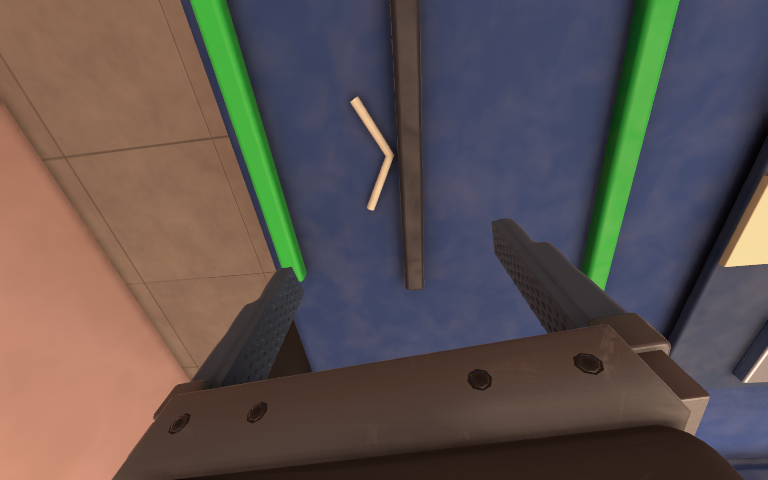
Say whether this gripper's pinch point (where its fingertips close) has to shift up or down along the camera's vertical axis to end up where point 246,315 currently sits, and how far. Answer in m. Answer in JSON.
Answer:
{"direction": "down", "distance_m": 0.023}

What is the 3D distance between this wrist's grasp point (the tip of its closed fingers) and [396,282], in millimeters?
246

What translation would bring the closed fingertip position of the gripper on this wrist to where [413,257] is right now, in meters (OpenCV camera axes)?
(0.034, 0.011, 0.195)

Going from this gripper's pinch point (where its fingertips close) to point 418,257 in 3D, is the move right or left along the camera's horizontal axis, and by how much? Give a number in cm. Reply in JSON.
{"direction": "right", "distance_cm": 4.0}

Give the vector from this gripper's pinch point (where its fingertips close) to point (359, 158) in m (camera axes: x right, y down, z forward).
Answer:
(-0.032, -0.104, 0.162)

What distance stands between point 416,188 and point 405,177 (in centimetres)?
1.8

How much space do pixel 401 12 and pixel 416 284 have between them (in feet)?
0.944

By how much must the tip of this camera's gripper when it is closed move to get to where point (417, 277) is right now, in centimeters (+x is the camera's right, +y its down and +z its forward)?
(4.0, 3.8, 20.9)

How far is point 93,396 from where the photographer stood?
3.841ft

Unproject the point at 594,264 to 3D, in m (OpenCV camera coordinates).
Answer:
(0.265, 0.031, 0.348)

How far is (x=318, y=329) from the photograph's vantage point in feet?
1.446

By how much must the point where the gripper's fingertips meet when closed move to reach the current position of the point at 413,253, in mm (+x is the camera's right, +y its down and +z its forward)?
(33, 6, 192)

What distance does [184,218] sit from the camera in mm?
1174

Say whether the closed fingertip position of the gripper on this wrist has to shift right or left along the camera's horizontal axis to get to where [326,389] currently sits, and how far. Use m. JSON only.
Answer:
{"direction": "left", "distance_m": 0.017}

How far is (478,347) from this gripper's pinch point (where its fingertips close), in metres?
0.094

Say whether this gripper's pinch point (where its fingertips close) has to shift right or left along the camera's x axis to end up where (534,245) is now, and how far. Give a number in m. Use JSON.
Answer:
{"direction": "right", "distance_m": 0.057}

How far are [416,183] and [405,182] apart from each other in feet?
0.040

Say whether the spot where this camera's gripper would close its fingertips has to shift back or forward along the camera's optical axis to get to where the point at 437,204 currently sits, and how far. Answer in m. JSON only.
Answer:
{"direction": "forward", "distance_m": 0.185}

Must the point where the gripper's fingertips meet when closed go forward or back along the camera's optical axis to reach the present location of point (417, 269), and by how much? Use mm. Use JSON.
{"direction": "forward", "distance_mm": 203}

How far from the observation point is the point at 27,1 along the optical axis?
84.8 cm
